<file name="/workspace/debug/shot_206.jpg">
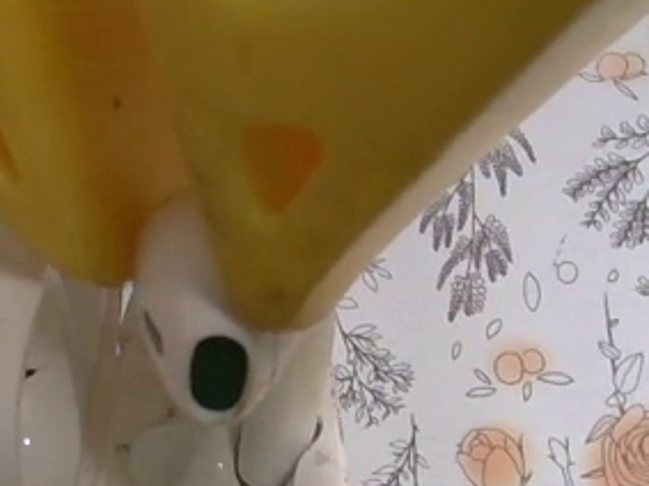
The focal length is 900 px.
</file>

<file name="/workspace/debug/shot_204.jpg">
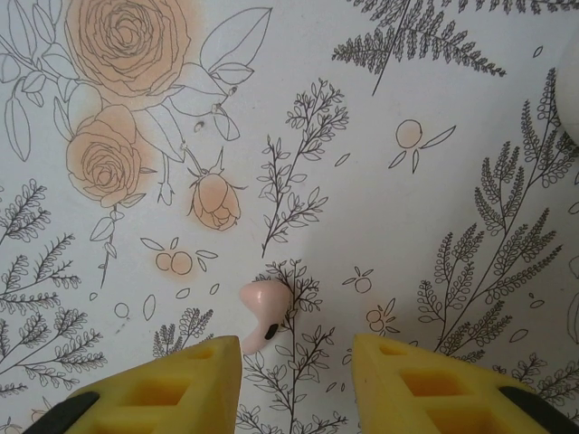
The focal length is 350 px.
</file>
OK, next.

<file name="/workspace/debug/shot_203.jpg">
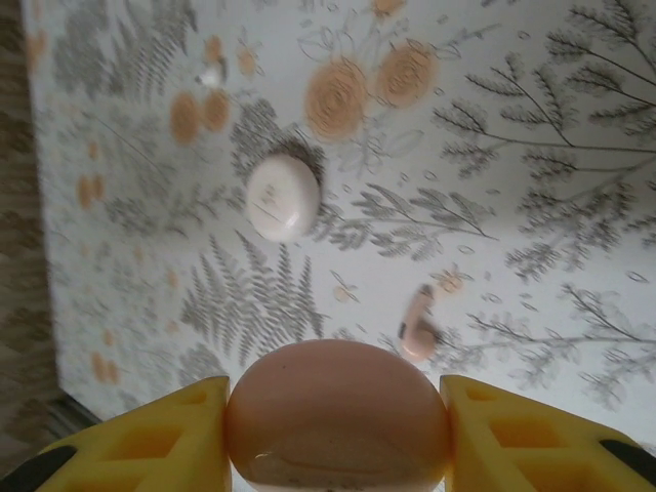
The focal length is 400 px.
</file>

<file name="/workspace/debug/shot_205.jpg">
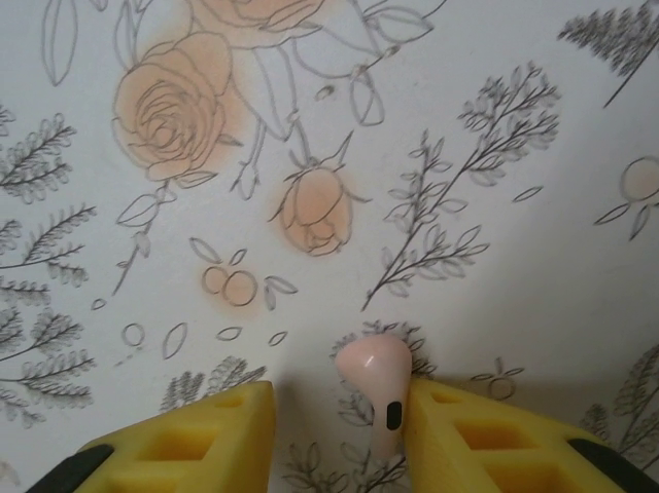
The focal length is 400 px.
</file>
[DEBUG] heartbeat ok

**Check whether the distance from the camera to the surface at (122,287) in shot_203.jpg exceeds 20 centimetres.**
Yep

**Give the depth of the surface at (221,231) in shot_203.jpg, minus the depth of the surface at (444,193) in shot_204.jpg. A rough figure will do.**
17 centimetres

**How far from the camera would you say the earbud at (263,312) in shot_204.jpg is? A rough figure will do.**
12 centimetres

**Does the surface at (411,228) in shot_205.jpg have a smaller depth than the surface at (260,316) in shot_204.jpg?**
Yep

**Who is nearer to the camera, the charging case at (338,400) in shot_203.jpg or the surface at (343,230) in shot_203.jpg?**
The charging case at (338,400) in shot_203.jpg

